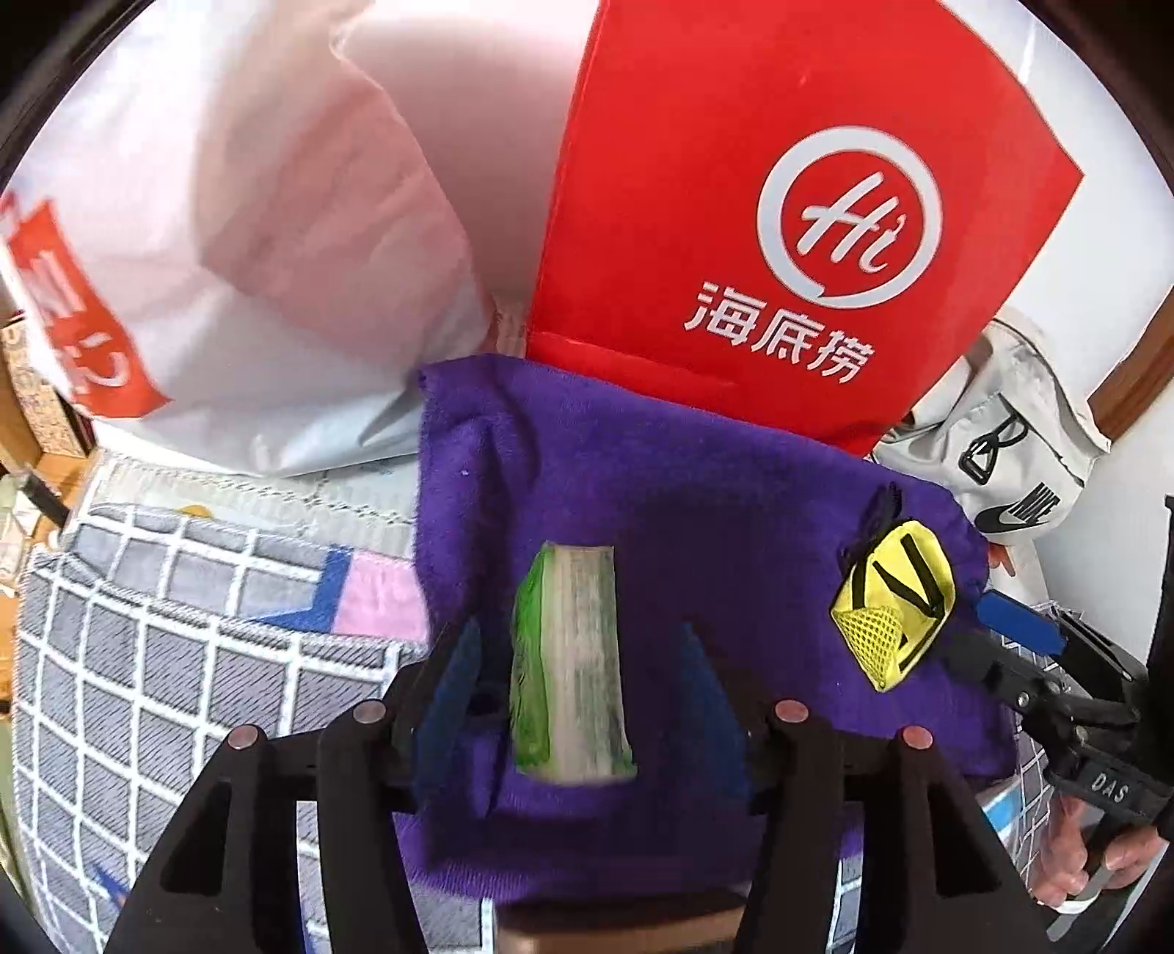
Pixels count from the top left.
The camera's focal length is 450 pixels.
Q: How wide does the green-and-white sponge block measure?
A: 3.2 centimeters.
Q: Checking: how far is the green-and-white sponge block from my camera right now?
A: 12.3 centimeters.
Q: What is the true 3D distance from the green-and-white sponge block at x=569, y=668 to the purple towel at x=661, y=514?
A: 11.3 centimeters.
